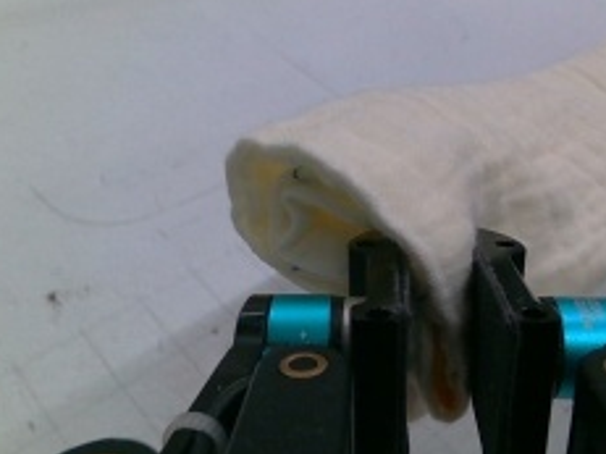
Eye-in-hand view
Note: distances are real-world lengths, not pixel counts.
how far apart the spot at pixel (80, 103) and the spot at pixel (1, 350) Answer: around 5.1 in
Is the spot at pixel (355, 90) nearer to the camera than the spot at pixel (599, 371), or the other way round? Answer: the spot at pixel (599, 371)
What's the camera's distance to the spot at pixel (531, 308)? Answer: around 2.9 in
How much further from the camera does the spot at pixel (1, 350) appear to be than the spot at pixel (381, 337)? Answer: around 4.1 in
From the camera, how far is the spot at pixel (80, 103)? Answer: around 10.6 in
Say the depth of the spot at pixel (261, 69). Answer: around 12.0 in
